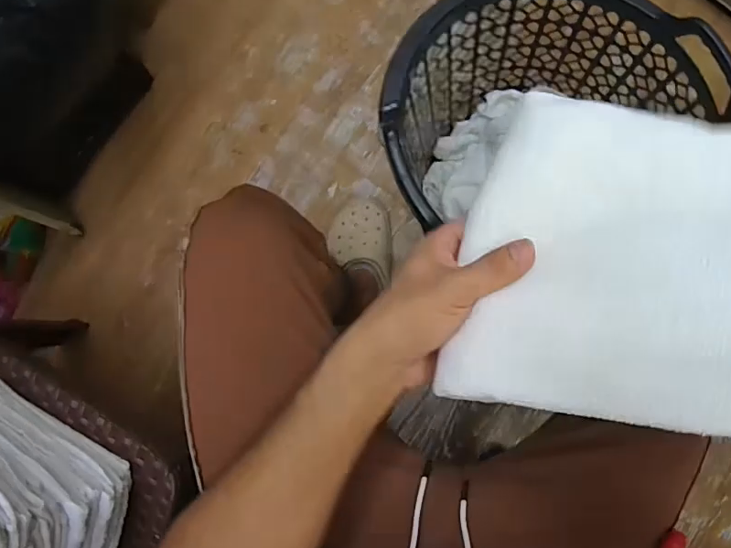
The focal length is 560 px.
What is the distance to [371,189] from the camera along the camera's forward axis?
949 mm

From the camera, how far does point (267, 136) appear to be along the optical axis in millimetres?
1003

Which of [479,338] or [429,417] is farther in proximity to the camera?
[429,417]

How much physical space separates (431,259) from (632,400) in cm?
15.2

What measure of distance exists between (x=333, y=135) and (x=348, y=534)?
0.749 m

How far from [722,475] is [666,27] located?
825mm

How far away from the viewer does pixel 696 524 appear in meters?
0.856

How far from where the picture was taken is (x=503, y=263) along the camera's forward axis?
1.081 feet

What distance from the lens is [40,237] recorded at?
961 millimetres

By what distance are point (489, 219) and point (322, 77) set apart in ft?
2.529

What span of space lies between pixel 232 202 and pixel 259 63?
0.606m

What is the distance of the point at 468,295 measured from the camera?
327 millimetres

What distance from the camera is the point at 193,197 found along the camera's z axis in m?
1.001

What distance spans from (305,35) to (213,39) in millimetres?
194

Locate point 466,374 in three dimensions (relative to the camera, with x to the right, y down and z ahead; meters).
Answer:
(0.058, 0.059, 0.320)

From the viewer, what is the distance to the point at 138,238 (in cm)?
101.0

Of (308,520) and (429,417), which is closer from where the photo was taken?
(308,520)

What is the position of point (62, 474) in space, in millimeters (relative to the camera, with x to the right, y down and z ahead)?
(-274, 172, 419)

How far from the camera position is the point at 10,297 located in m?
0.977

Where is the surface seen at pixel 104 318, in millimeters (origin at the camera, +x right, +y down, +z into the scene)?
(-513, 86, 1005)
